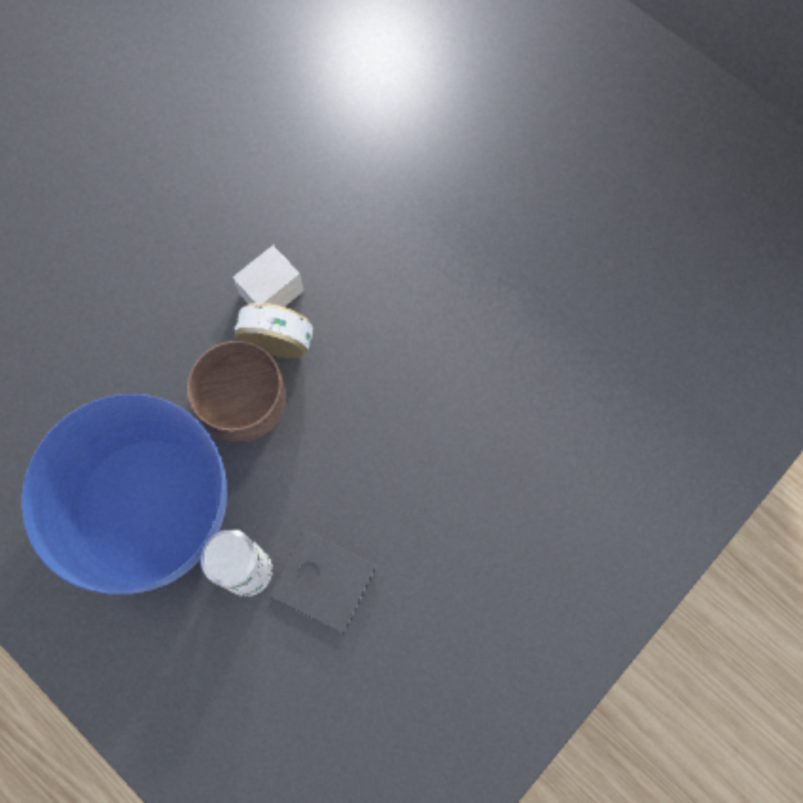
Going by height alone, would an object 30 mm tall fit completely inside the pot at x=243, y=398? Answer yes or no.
Yes

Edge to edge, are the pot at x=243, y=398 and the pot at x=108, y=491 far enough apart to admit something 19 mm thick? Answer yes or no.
No

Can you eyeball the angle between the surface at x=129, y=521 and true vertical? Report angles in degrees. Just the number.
90

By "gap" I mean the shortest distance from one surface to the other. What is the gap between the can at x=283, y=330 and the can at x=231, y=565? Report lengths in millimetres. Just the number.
219

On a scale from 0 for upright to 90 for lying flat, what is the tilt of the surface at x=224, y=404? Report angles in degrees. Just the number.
90

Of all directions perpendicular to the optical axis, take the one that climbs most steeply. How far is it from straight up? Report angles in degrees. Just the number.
74

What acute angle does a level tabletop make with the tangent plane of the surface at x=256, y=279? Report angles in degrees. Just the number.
0

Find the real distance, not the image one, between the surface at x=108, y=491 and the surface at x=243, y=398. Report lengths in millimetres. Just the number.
180

